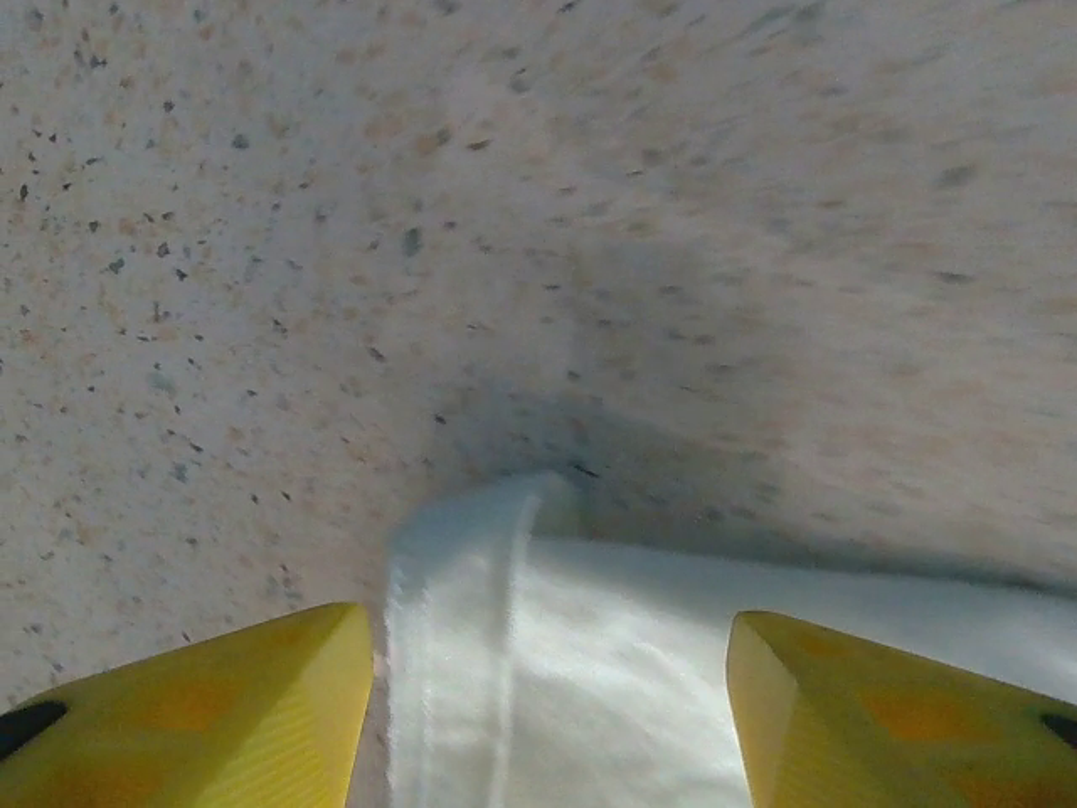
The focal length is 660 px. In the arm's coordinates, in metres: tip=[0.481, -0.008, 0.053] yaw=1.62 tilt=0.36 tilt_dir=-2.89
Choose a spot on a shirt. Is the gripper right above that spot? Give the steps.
Shirt: pixel (505, 674)
Where the gripper would land: (560, 567)
Offset right in the image ≈ -0.011 m
Offset up in the image ≈ -0.024 m
Image right, in the arm's axes = (cos(yaw), sin(yaw)) = (cos(1.62), sin(1.62)) = (-0.049, 0.999)
Image up, in the arm's axes = (-sin(yaw), cos(yaw)) = (-0.999, -0.049)
Move = offset right · image right + offset up · image up = -0.011 · (-0.049, 0.999) + (-0.024) · (-0.999, -0.049) = (0.025, -0.010) m
Target = tip + move = (0.481, -0.008) + (0.025, -0.010) = (0.506, -0.018) m
Distance to move = √(0.025² + (-0.010)²) = 0.027 m
Lined up (within 0.02 m)? 0.027 ≥ 0.02, so no
